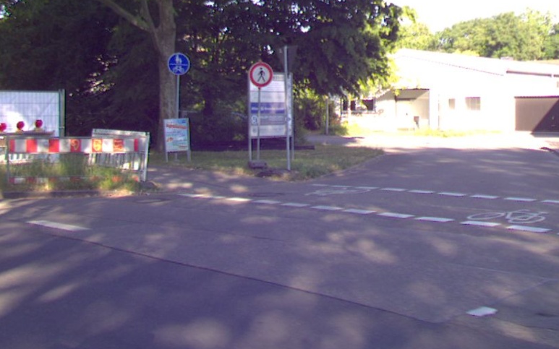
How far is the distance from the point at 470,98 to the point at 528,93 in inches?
154

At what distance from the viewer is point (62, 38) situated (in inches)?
1439

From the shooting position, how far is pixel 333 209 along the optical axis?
10.8 meters

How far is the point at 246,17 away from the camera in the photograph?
93.4ft

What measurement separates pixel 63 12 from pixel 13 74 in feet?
11.3

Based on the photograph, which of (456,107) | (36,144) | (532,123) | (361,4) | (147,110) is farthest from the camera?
(456,107)

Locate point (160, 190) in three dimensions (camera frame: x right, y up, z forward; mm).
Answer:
(-2299, -274, 14571)

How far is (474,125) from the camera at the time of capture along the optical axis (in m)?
42.3

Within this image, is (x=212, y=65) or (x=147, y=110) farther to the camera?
(x=147, y=110)

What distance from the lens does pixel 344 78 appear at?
27.4m

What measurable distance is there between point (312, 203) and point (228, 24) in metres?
17.8

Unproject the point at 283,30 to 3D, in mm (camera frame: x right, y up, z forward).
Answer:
(145, 5096, 26087)

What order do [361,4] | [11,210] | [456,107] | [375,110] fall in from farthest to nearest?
[375,110], [456,107], [361,4], [11,210]

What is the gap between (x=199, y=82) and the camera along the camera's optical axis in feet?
83.4

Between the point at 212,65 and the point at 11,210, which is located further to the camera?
the point at 212,65

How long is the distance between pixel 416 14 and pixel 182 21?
8.72m

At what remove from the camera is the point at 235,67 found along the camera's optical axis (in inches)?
1053

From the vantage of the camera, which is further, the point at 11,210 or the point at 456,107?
the point at 456,107

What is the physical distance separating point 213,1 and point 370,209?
58.3 feet

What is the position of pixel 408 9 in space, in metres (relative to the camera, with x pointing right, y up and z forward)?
(4.96, 6.10, 26.83)

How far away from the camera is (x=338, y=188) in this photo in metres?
14.1

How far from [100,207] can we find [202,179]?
4643 mm

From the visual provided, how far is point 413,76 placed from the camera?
142 feet
